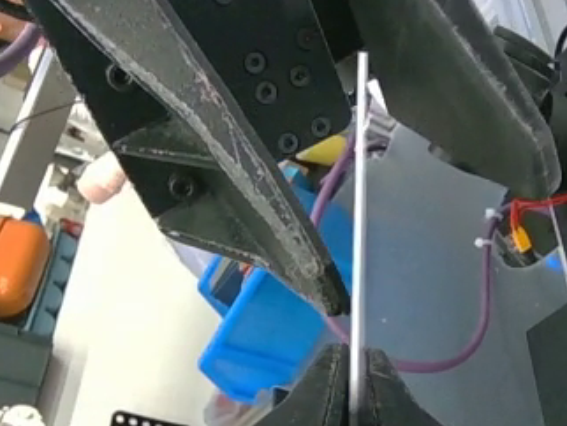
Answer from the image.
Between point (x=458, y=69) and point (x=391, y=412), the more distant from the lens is point (x=458, y=69).
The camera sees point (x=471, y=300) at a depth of 564 millimeters.
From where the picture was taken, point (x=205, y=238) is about 166 millimeters away.
